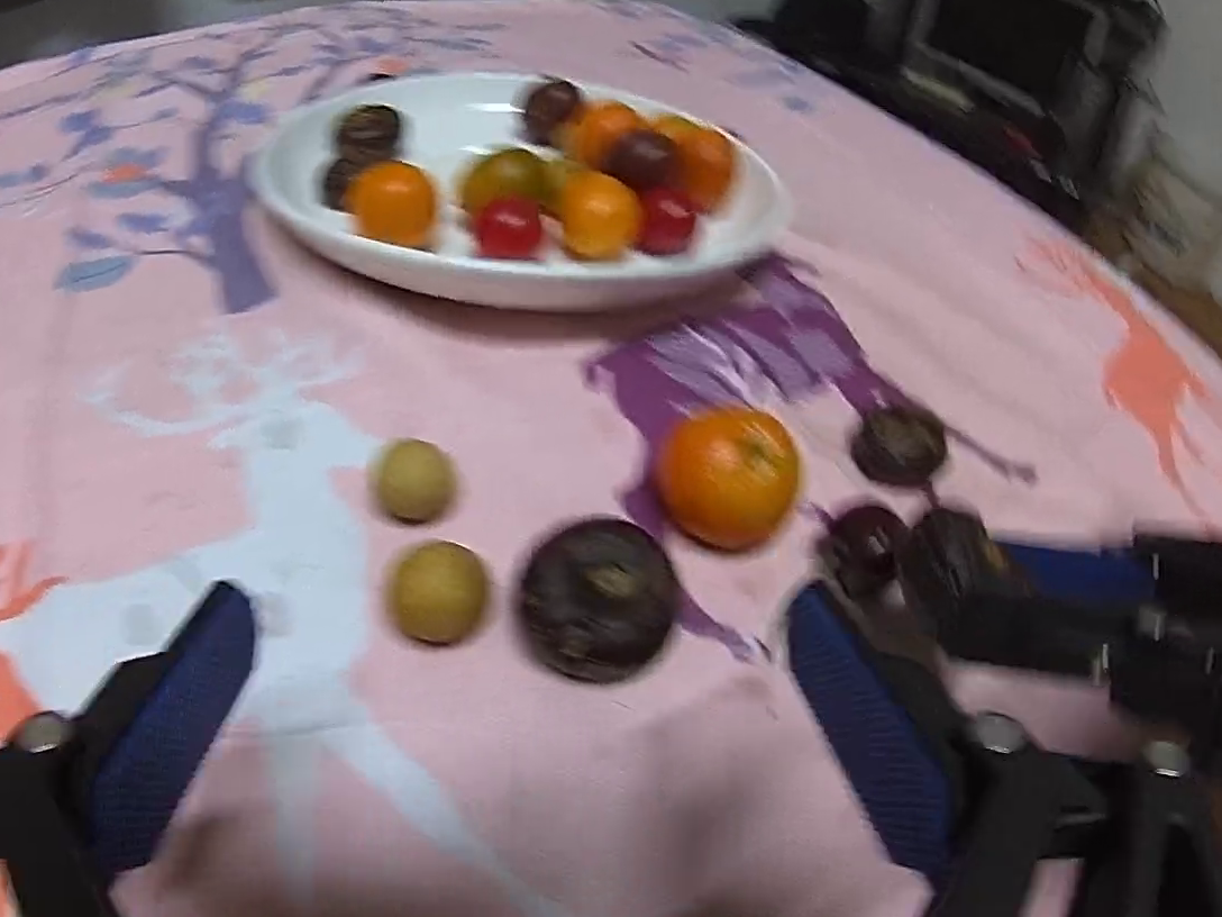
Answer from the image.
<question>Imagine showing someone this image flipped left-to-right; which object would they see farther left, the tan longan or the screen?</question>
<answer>The screen</answer>
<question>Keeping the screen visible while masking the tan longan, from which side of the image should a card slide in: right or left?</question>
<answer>Left</answer>
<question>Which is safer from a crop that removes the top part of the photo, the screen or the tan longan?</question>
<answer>The tan longan</answer>
